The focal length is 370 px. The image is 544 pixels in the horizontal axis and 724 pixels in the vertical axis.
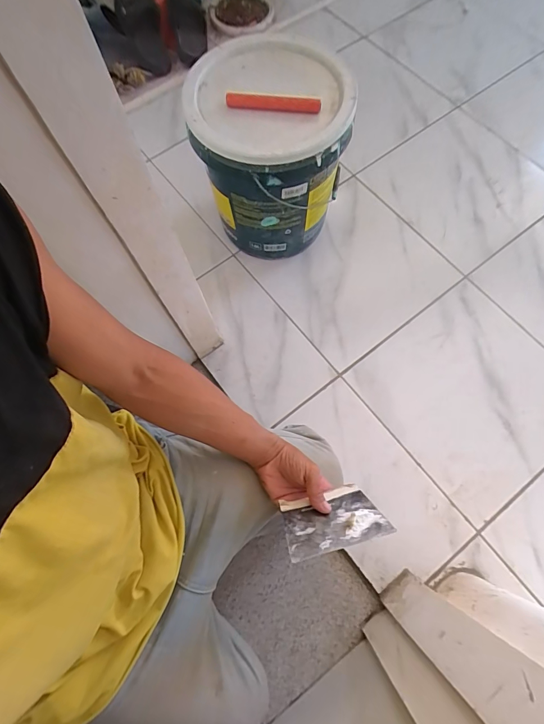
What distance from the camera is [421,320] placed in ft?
2.810

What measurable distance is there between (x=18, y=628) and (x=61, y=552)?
55mm

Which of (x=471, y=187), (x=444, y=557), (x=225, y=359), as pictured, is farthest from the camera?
(x=471, y=187)

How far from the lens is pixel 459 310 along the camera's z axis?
2.868 feet

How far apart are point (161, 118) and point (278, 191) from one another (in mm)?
675

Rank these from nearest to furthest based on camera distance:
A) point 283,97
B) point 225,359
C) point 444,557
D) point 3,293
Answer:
1. point 3,293
2. point 283,97
3. point 444,557
4. point 225,359

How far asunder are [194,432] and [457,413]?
58.1 cm

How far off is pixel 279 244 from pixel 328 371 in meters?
0.314

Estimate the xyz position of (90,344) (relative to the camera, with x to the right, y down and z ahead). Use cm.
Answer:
(-15.3, -1.4, 31.1)

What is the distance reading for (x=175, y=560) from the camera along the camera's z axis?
0.480m

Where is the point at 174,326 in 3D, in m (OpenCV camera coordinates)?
(-0.174, -0.063, 0.662)

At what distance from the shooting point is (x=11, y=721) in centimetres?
28.5

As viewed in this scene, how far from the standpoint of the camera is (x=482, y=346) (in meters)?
0.852

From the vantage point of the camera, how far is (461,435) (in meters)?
0.769

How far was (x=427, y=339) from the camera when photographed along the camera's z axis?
0.845m

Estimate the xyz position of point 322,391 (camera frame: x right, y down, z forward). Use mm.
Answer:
(112, 65, 816)

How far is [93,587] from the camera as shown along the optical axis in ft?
1.184

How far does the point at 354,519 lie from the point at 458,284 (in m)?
0.651

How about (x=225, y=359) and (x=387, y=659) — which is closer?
(x=387, y=659)

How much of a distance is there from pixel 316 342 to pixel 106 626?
0.623 m

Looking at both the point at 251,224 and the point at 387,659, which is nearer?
the point at 387,659

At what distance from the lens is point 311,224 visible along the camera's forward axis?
2.715 ft

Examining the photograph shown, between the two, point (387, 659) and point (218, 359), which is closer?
point (387, 659)
